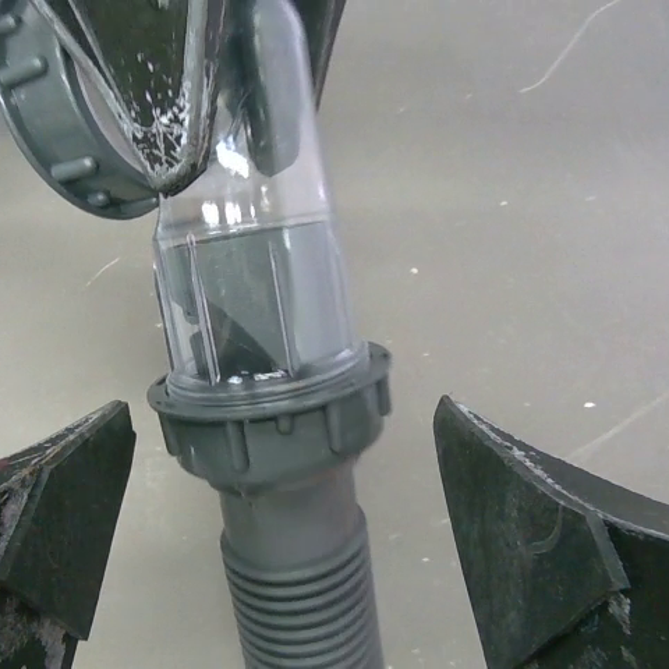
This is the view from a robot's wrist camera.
[request] how far is the hand from the grey ribbed hose located at (300, 586) at the finger tips
A) 46 mm B) 31 mm
[reply] A) 46 mm
